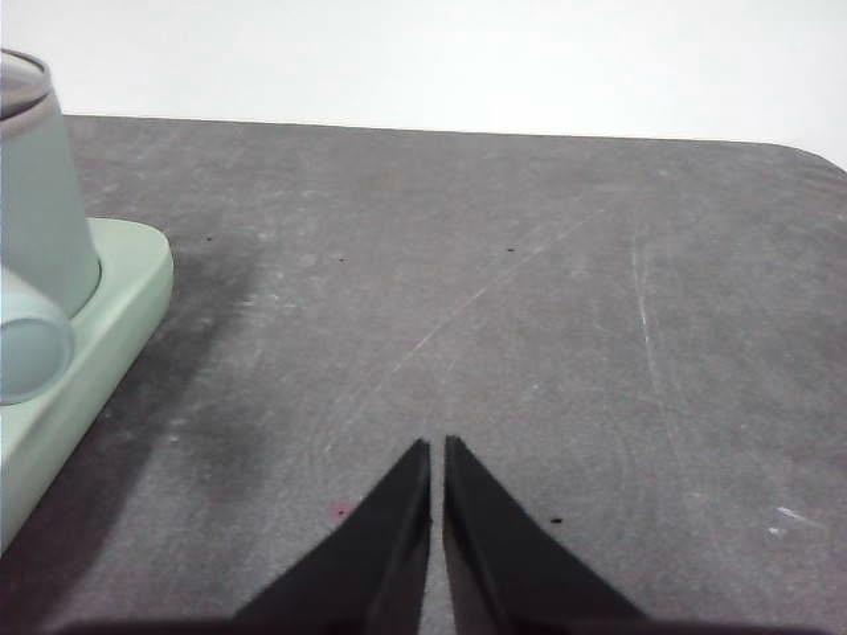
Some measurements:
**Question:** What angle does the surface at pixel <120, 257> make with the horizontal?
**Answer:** 8°.

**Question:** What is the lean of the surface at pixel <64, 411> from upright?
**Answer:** 1°.

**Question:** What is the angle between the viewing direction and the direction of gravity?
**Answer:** 56°.

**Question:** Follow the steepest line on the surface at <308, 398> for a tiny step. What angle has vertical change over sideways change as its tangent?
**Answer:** 0°.

